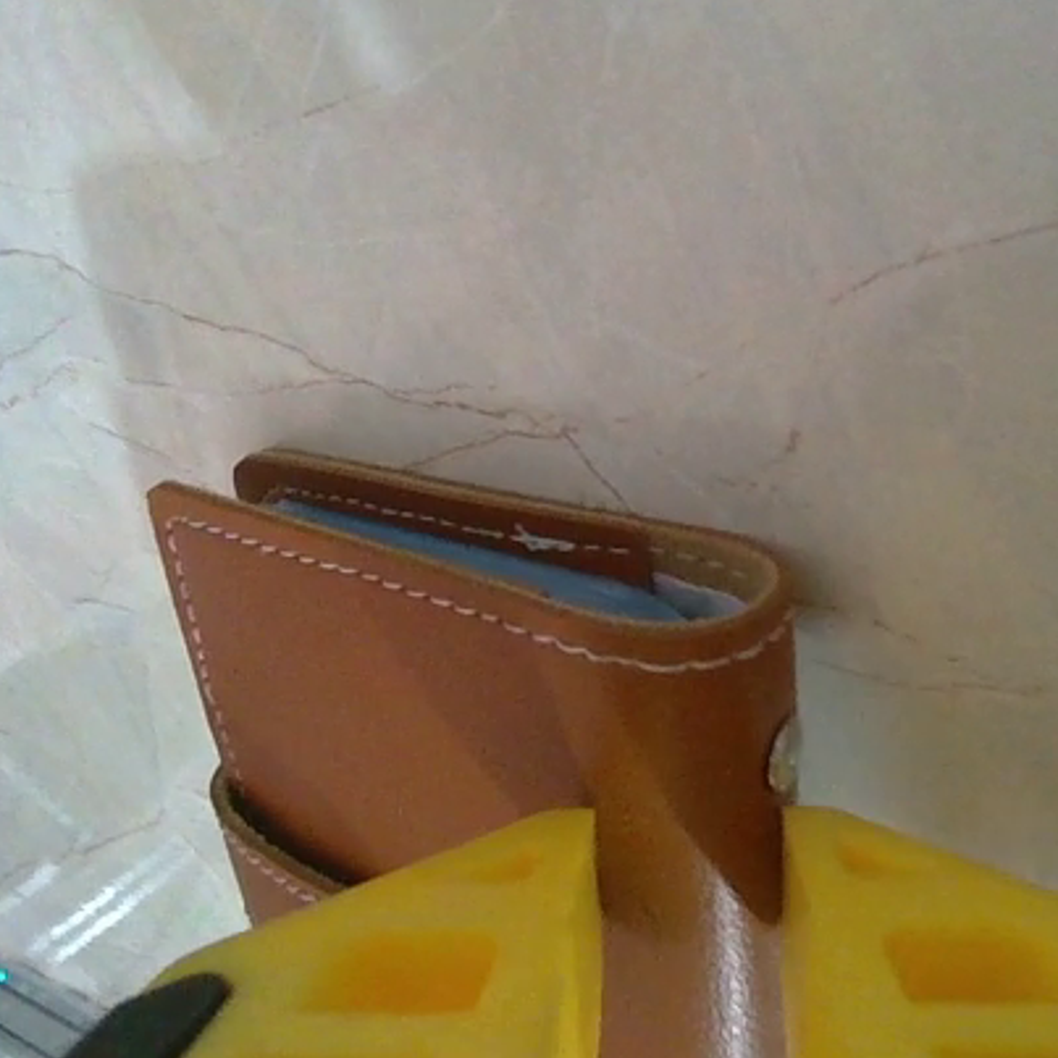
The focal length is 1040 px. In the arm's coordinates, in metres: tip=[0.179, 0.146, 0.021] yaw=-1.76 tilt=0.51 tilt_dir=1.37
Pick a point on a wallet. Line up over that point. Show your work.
Wallet: at (431, 660)
Where the gripper would land: (689, 862)
Error right in the image ≈ -0.024 m
Error up in the image ≈ 0.016 m
Image right, in the arm's axes = (cos(yaw), sin(yaw)) = (cos(-1.76), sin(-1.76)) = (-0.188, -0.982)
Image up, in the arm's axes = (-sin(yaw), cos(yaw)) = (0.982, -0.188)
Move = error right × image right + error up × image up = -0.024 × (-0.188, -0.982) + 0.016 × (0.982, -0.188) = (0.020, 0.021) m
Target = tip + move = (0.179, 0.146) + (0.020, 0.021) = (0.199, 0.167) m
Length of the move = √(0.020² + 0.021²) = 0.029 m
Lined up already (within 0.02 m)? 0.029 ≥ 0.02, so no
